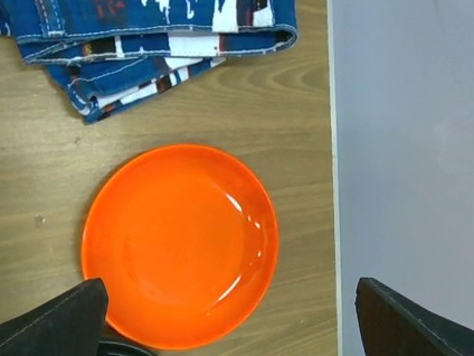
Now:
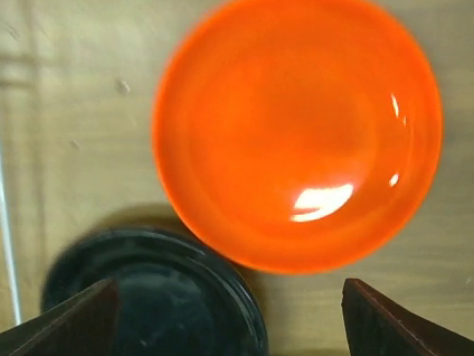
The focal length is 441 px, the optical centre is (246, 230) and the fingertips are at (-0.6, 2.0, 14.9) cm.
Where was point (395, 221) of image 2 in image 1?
[260, 289]
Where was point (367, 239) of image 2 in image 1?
[244, 306]
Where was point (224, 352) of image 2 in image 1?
out of view
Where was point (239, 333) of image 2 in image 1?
out of view
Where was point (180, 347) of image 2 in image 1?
out of view
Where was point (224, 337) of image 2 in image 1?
out of view
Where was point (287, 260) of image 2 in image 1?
[193, 336]
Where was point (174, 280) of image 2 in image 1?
out of view
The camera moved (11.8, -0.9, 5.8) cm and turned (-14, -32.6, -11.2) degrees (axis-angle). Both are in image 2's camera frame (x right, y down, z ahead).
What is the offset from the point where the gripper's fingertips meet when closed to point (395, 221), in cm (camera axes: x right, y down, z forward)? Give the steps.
Match in image 1: (260, 289)
Lens distortion: small
Without the rotation = (260, 289) rotated by (14, 32.6, 11.2) degrees = (543, 210)
Shift in x = 543 - 395 = 148 px
Pixels from centre = 543 - 246 = 297 px
Depth = (focal length × move right - pixels from centre × move ahead) / shift = (441 × 11.8 - 297 × 5.8) / 148 = (5203.8 - 1722.6) / 148 = 3481.2 / 148 = 23.5 cm
Right of the camera = (x - centre x) × depth / focal length = (395 - 246) × 23.5 / 441 = 7.9 cm
Down from the camera = (y - centre y) × depth / focal length = (221 - 230) × 23.5 / 441 = -0.5 cm
Offset = (right, down, depth) - fingertips = (7.9, -0.5, 23.5) - (-0.6, 2.0, 14.9) = (8.5, -2.5, 8.6) cm
Between the fingers? no
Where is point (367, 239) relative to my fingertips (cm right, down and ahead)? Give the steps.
Match in image 1: (244, 306)
Lens distortion: small
Without the rotation = (244, 306) rotated by (14, 32.6, 11.2) degrees = (516, 225)
Shift in x = 516 - 367 = 149 px
Pixels from centre = 516 - 246 = 270 px
Depth = (focal length × move right - pixels from centre × move ahead) / shift = (441 × 11.8 - 270 × 5.8) / 149 = (5203.8 - 1566) / 149 = 3637.8 / 149 = 24.4 cm
Right of the camera = (x - centre x) × depth / focal length = (367 - 246) × 24.4 / 441 = 6.7 cm
Down from the camera = (y - centre y) × depth / focal length = (239 - 230) × 24.4 / 441 = 0.5 cm
Offset = (right, down, depth) - fingertips = (6.7, 0.5, 24.4) - (-0.6, 2.0, 14.9) = (7.3, -1.5, 9.5) cm
Between the fingers? no
